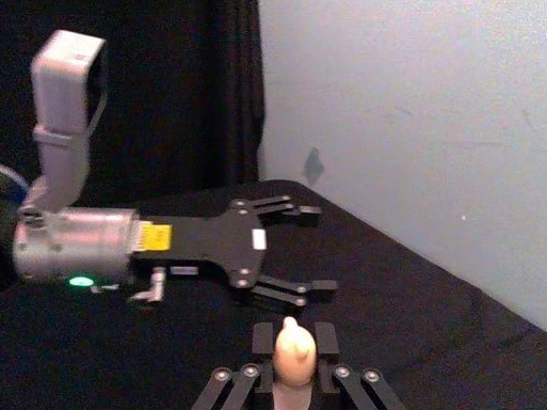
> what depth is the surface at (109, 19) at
80.4 cm.
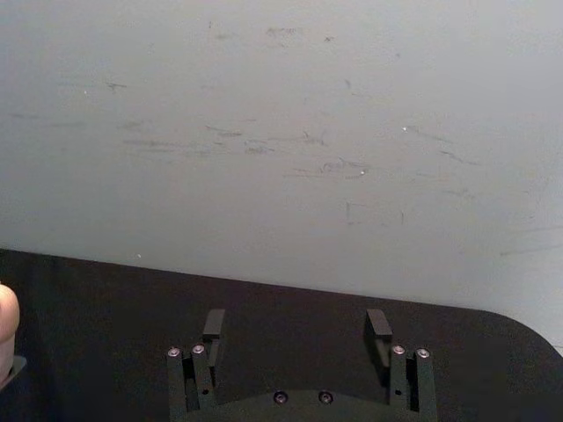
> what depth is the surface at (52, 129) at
39.5 cm.
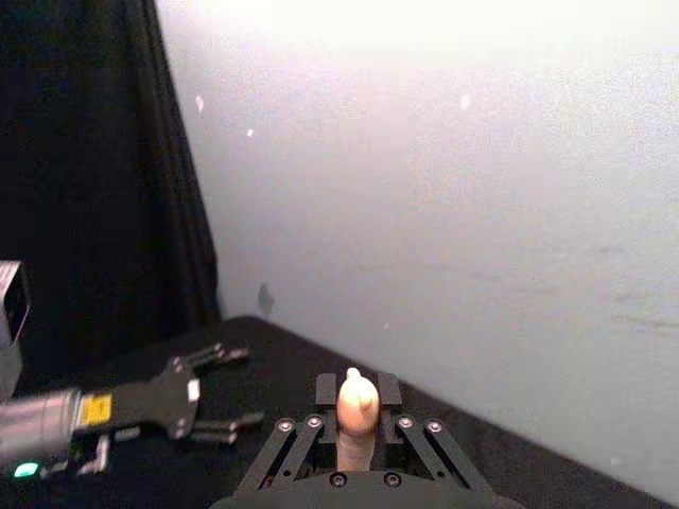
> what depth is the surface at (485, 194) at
42.4 cm.
